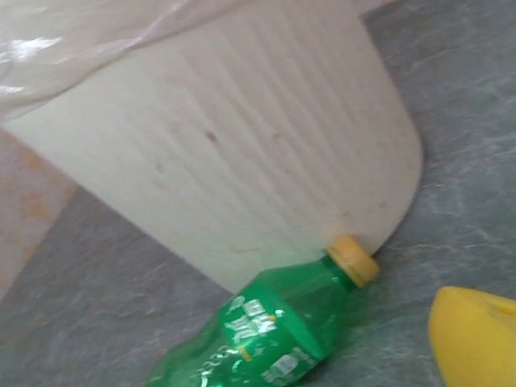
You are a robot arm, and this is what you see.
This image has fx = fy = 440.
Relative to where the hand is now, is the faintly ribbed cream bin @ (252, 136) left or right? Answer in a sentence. In this image, the faintly ribbed cream bin @ (252, 136) sits on the gripper's right.
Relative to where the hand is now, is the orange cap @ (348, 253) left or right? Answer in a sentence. In this image, the orange cap @ (348, 253) sits on the gripper's right.
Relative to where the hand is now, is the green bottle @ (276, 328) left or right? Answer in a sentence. In this image, the green bottle @ (276, 328) sits on the gripper's right.
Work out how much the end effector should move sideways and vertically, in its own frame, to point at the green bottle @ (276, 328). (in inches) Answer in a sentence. To line the gripper up with the green bottle @ (276, 328) in its own frame, it should move 1.4 in to the right and 5.0 in down.
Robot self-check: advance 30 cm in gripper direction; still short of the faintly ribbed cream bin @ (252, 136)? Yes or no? No
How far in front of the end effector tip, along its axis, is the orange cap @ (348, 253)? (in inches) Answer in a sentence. For the fingertips to be even with the orange cap @ (348, 253), the arm must advance 5.3 in.
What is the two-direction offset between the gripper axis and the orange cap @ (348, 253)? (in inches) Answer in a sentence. In the tool frame, pointing the fingers straight at the orange cap @ (348, 253) calls for a shift of 3.2 in to the right and 3.9 in down.
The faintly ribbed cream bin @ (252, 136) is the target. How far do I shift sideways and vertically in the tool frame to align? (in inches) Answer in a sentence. The alignment correction needed for the faintly ribbed cream bin @ (252, 136) in the gripper's own frame is 0.8 in to the right and 1.0 in down.
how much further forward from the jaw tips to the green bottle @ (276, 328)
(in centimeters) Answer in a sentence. Counting only the direction the gripper points, the green bottle @ (276, 328) is ahead of the jaw tips by 10.4 cm.
